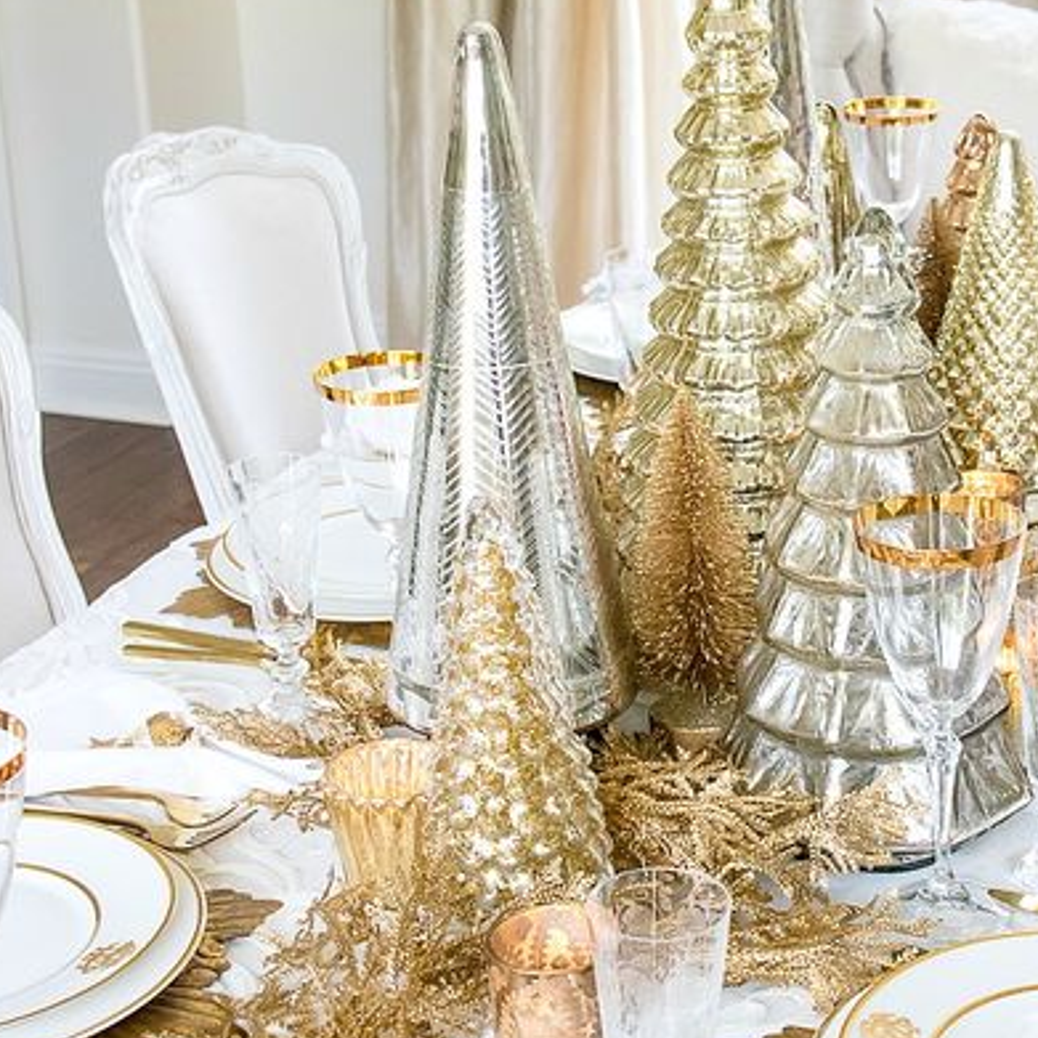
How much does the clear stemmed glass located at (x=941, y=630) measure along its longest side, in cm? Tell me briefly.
Maybe 21 centimeters.

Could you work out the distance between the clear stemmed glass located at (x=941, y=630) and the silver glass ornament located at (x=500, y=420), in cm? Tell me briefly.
roughly 30 centimeters

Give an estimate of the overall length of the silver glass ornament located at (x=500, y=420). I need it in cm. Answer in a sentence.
It comes to about 39 centimeters.

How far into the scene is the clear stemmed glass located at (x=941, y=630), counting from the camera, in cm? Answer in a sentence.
I'd say 173 centimeters.

